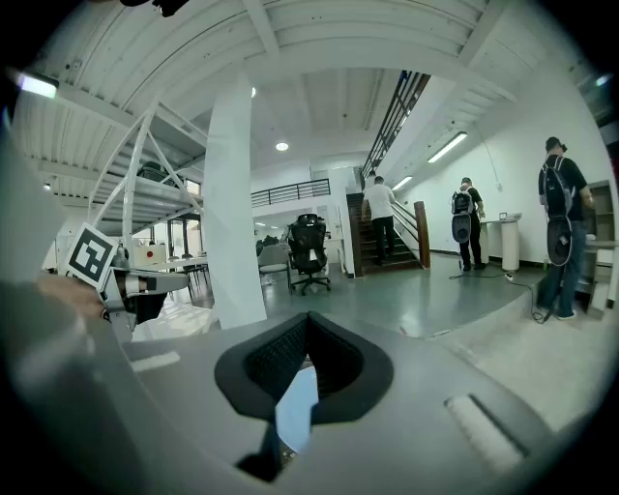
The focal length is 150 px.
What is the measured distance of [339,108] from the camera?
177.07 inches

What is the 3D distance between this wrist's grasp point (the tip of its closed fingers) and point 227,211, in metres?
0.847

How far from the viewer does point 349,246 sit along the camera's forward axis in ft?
8.680

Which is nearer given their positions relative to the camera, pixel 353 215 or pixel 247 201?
pixel 247 201

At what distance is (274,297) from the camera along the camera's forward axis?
2066mm

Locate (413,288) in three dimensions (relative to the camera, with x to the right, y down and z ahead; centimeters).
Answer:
(133.9, 65.0, 161.9)

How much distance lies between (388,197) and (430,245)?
2.469 metres

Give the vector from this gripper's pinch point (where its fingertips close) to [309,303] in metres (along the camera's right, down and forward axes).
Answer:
(-0.005, 0.757, 1.638)

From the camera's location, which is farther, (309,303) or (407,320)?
(309,303)

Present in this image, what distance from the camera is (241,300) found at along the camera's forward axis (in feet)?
2.577

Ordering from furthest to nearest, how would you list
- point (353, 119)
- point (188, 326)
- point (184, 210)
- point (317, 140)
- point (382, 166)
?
1. point (317, 140)
2. point (353, 119)
3. point (382, 166)
4. point (184, 210)
5. point (188, 326)

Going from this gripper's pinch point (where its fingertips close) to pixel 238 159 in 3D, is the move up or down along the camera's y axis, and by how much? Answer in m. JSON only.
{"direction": "up", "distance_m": 0.591}

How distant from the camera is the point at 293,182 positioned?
6.556m

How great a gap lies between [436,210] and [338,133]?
18.015ft

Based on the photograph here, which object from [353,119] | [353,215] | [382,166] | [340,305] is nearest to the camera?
[340,305]

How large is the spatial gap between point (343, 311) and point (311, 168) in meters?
7.094

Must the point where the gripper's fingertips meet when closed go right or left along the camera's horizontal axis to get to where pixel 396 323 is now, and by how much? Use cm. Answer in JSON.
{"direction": "right", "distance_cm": 74.2}

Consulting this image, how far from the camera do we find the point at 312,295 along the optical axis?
1999 mm

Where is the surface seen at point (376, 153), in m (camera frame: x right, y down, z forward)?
(2.243, -2.928, 4.307)

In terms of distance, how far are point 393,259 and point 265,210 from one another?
560.2 cm

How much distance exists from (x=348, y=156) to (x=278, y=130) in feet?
11.424

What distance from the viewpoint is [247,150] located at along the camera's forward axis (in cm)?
94.9

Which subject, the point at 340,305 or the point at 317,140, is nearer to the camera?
the point at 340,305

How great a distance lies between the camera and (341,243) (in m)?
3.053

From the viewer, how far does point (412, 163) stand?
3193mm

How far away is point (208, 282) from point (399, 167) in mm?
5786

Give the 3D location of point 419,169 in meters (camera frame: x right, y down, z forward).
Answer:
(3.225, -2.065, 3.505)
